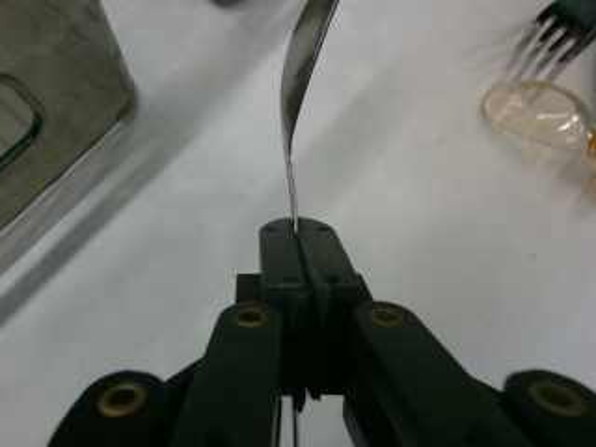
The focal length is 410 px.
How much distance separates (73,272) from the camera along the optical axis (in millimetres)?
137

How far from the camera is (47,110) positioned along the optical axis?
0.111m

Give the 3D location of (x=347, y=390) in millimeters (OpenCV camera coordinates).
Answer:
(9, 32, 79)

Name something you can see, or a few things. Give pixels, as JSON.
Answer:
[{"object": "spoon", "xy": [302, 64]}]

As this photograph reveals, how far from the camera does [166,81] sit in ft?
0.513

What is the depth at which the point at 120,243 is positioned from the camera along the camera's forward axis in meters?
0.141

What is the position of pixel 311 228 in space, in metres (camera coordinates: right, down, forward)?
(0.003, 0.001, 0.110)

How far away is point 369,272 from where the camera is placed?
0.504 ft

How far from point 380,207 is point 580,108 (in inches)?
3.67

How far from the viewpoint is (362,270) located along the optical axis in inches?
6.03

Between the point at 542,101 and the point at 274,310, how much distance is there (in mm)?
160

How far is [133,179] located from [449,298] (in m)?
0.127

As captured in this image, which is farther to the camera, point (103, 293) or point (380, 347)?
point (103, 293)

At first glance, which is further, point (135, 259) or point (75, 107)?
point (135, 259)

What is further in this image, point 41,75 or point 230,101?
point 230,101

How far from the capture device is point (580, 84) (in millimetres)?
183

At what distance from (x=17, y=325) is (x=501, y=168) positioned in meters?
0.191

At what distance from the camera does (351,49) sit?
6.74 inches
